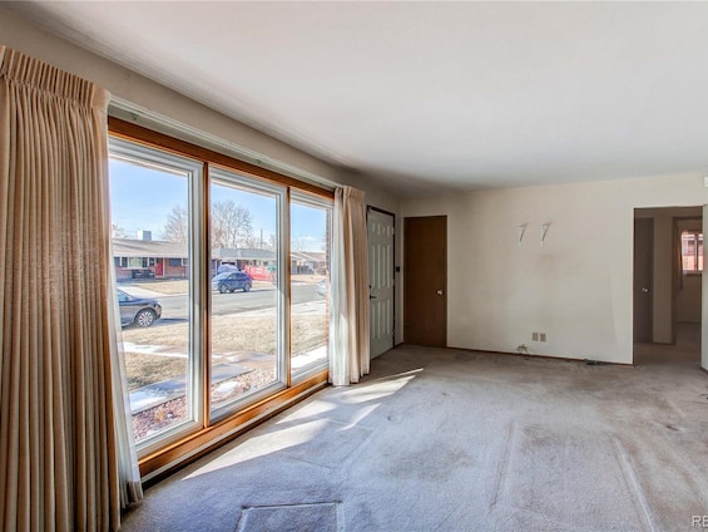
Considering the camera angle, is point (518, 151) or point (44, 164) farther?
point (518, 151)

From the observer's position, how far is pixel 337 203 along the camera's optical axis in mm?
4002

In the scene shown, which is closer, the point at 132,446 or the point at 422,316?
the point at 132,446

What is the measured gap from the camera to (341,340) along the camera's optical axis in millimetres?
4024

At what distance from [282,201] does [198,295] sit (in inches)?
48.6

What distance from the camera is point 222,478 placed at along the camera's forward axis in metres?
2.34

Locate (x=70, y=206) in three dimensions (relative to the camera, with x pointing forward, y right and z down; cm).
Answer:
(179, -133, -28)

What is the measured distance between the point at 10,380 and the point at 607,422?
3878 millimetres

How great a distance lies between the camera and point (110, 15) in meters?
1.68

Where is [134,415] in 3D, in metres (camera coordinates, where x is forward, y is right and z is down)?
(2.36, -1.36, 0.93)

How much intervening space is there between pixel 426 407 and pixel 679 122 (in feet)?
10.1

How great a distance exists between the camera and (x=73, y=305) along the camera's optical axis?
178 cm

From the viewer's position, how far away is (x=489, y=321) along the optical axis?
544 centimetres

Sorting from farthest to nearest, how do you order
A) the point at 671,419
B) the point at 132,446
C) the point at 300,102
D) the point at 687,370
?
the point at 687,370 > the point at 671,419 > the point at 300,102 > the point at 132,446

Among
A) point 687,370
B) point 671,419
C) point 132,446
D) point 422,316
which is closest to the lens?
point 132,446

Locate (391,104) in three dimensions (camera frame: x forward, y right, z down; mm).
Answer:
(2480, 262, -1098)

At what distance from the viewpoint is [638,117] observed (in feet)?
8.40

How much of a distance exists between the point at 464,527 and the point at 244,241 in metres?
2.47

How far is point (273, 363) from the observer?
11.4 feet

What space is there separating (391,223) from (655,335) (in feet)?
15.6

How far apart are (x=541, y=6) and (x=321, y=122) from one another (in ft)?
5.66

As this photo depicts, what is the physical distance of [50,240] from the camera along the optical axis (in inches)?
66.8
